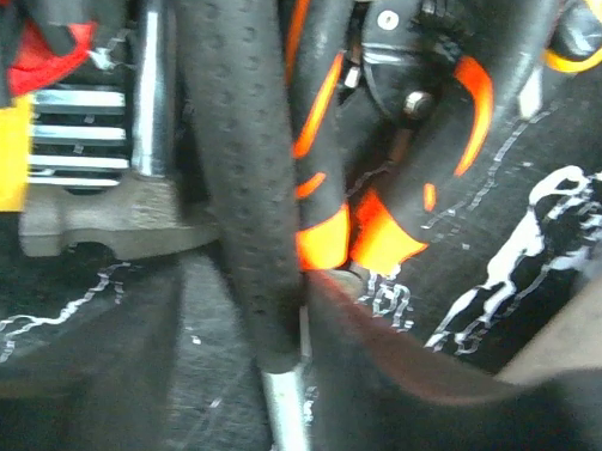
What's the depth to the hammer at pixel <133, 218>?
Answer: 0.123 meters
how far behind the surface at <22, 110>, depth-wise, is the surface at <457, 275>?
Answer: 0.085 meters
Find the depth of the surface at <418, 294>.
Answer: 0.189 meters
Along the viewing direction, how far away is the surface at <475, 49>?
Answer: 0.124 meters
Looking at this photo, would you say the surface at <542, 170> is nearer to the camera than the surface at <302, 47>?
Answer: no
How much distance lies between the surface at <545, 60> and the surface at <475, 49>, point to point?
Answer: 0.026 meters
Would the surface at <545, 60> be more than 0.07 meters from the camera in this shot?
Answer: yes
How far off is the hammer at pixel <133, 218> from the surface at <22, 110>?
Answer: 0.035 meters
